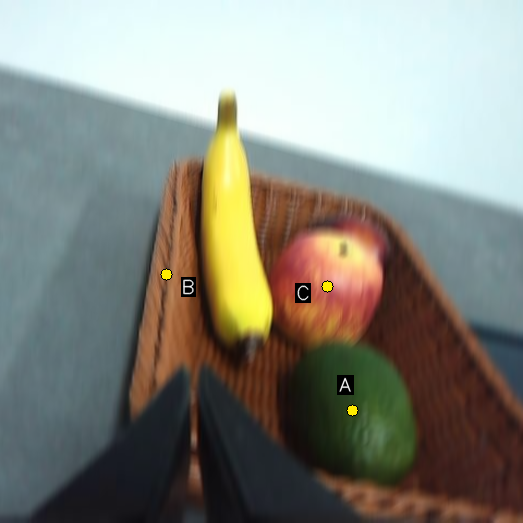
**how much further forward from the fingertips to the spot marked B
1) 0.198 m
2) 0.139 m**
2

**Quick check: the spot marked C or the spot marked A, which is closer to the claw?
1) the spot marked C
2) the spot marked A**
2

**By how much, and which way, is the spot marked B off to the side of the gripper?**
0.016 m left

